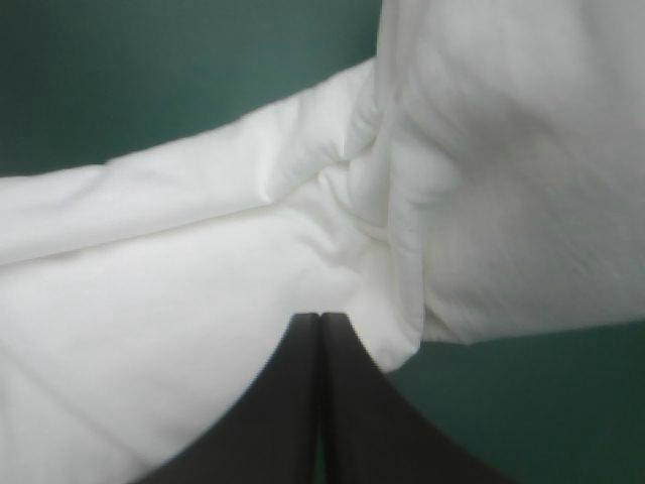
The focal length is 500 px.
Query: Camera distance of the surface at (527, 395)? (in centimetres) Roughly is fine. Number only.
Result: 23
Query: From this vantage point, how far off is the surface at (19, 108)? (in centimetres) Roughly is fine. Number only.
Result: 24
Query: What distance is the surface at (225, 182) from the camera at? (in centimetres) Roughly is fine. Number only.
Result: 22
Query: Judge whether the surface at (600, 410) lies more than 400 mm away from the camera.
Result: Nope
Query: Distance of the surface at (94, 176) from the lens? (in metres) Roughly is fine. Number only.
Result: 0.23
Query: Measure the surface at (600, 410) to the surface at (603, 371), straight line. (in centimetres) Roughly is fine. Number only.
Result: 2
